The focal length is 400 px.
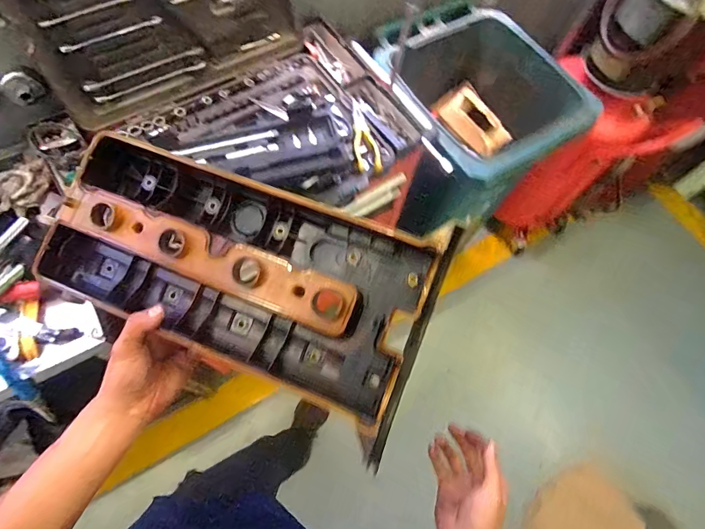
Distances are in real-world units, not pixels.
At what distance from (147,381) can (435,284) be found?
0.34m

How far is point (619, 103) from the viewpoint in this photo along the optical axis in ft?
4.02

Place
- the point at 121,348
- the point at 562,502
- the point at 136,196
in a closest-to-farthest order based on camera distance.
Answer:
the point at 121,348 → the point at 136,196 → the point at 562,502

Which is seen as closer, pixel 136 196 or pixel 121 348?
pixel 121 348

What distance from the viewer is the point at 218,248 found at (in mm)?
442

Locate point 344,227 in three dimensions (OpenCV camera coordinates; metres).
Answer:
(-0.009, -0.042, 0.452)

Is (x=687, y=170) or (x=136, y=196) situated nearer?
(x=136, y=196)

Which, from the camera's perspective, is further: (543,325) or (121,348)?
(543,325)

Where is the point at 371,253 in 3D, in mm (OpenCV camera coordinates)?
(21, -12, 446)

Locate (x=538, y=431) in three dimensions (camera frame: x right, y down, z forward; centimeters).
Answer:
(80.5, 72.2, 172.4)

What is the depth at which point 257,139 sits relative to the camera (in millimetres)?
761

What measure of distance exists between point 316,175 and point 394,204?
34.8 centimetres

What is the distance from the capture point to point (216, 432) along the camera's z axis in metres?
1.53

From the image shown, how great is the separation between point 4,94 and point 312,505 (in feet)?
4.51

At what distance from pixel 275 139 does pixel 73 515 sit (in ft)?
2.07

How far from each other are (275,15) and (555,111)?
2.825ft

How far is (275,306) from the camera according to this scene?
1.400ft

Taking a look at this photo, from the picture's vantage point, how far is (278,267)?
427 mm

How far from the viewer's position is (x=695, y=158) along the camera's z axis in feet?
6.36

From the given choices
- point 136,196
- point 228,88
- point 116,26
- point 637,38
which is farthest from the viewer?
point 637,38

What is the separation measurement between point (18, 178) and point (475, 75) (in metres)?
1.22

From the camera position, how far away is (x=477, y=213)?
1.32 m

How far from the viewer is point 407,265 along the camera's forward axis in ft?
1.44
